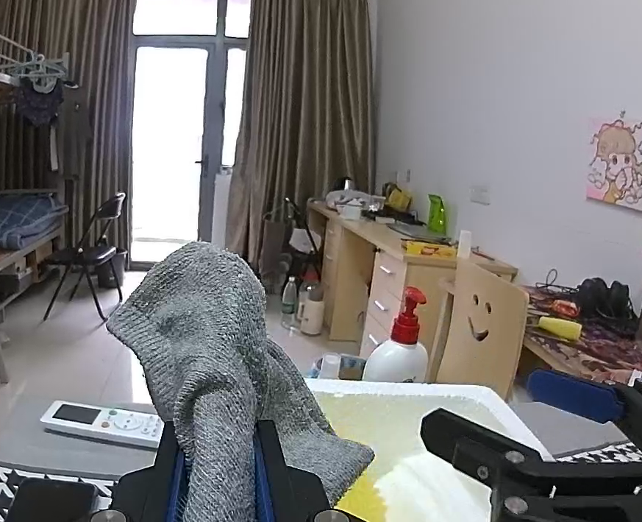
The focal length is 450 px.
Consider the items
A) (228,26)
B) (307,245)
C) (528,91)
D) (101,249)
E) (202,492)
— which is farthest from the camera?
(228,26)

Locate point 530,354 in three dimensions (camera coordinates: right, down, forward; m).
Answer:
(0.542, 0.213, 1.049)

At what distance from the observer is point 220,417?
0.324 feet

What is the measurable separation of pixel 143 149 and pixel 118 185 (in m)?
0.39

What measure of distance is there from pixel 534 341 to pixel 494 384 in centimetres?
16.9

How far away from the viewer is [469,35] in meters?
2.25

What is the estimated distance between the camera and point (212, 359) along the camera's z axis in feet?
0.35

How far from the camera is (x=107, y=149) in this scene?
3.25m

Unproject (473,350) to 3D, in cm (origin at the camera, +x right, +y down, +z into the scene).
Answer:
(42.7, 22.9, 118.5)

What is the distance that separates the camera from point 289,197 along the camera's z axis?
363.8cm

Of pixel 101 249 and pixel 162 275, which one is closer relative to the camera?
pixel 162 275

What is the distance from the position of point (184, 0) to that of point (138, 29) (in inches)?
18.53

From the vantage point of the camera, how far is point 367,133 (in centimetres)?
368.8

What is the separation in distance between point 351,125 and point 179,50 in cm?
155.8

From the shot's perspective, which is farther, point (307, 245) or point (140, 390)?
point (307, 245)

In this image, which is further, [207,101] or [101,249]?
[207,101]

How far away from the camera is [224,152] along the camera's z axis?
3.65 metres

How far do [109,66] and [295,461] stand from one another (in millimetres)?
3798

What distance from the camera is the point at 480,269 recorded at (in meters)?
1.18

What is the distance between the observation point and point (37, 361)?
186.9 centimetres

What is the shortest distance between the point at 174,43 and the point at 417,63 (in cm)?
196.4

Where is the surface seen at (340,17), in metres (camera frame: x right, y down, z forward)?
(0.270, -2.064, 3.472)

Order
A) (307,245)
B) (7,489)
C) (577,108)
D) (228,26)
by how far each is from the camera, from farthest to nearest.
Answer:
(228,26) → (307,245) → (577,108) → (7,489)
